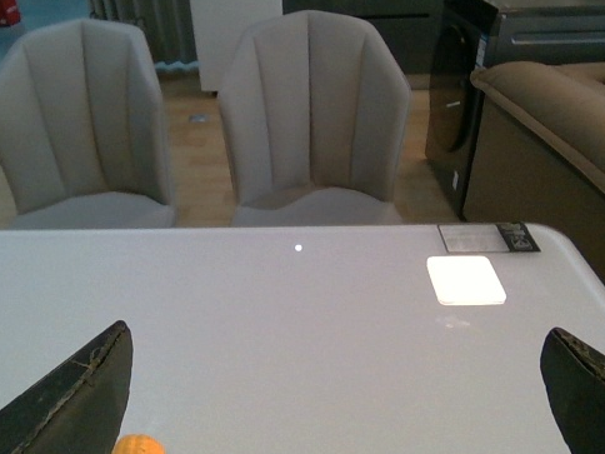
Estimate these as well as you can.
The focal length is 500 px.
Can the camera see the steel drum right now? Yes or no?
no

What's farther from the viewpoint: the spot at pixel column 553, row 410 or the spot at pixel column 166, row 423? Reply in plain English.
The farther one is the spot at pixel column 166, row 423.

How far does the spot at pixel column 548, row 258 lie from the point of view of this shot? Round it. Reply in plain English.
I'd estimate 72 cm.

